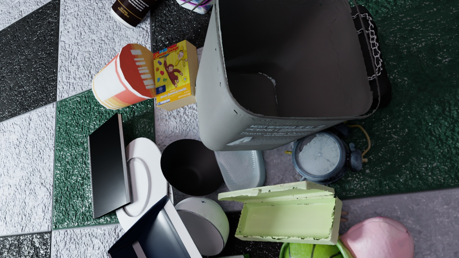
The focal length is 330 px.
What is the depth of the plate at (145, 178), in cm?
68.8
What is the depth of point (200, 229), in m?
0.559
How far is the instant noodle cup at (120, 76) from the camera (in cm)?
73.4
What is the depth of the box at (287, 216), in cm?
50.2
